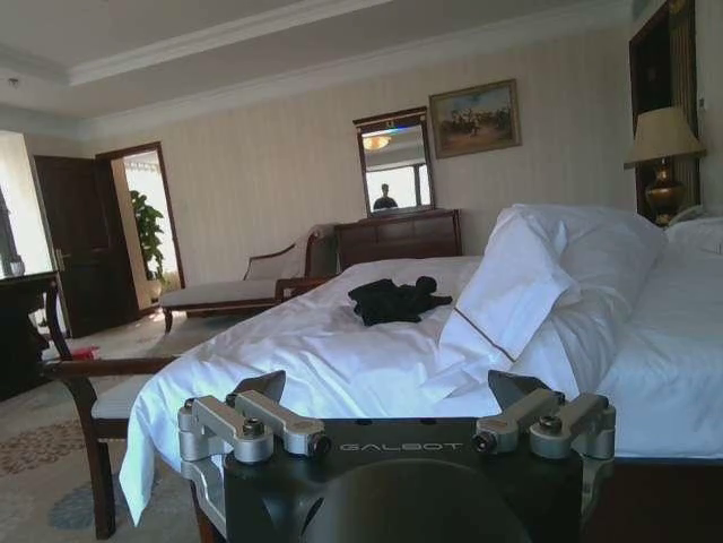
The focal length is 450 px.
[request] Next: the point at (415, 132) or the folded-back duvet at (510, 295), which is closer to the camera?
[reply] the folded-back duvet at (510, 295)
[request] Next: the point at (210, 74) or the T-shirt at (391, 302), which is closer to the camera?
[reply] the T-shirt at (391, 302)
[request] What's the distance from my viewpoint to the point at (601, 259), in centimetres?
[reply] 113.7 centimetres
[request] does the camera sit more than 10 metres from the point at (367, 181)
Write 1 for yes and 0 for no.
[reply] 0
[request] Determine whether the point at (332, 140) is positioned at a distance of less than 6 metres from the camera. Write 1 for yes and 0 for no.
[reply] 1
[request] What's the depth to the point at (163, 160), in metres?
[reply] 5.058 metres
